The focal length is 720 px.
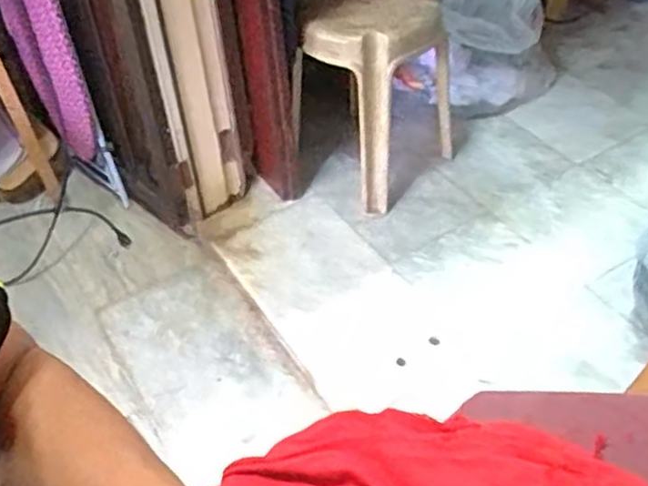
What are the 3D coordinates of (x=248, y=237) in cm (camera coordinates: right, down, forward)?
(-18.0, -1.0, 170.2)

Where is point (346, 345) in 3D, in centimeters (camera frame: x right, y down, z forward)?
(4.6, 21.5, 151.1)

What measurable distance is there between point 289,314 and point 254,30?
61.6 centimetres

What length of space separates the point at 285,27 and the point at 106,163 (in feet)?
1.885

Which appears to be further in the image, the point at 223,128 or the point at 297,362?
the point at 223,128

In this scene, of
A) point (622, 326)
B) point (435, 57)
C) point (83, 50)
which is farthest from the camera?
point (435, 57)

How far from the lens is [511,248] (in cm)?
167.6

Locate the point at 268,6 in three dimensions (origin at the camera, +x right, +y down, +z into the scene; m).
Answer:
(-0.114, -0.483, 1.494)

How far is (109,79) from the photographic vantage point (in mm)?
1618

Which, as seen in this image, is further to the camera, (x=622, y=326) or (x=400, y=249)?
(x=400, y=249)

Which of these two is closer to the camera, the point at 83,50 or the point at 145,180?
the point at 83,50

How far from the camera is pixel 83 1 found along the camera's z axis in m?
1.460

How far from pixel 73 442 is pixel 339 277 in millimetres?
1282

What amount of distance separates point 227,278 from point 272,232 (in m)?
0.156

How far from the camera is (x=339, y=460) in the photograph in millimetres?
354

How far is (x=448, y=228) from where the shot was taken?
170.4 cm

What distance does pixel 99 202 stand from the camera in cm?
188.3

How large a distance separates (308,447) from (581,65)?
2.006 m

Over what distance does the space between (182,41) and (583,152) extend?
1.053 m

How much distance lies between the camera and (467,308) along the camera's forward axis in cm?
155.7

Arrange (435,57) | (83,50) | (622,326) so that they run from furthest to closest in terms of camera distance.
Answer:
(435,57)
(83,50)
(622,326)

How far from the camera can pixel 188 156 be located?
5.323 ft

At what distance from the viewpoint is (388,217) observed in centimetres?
171.6
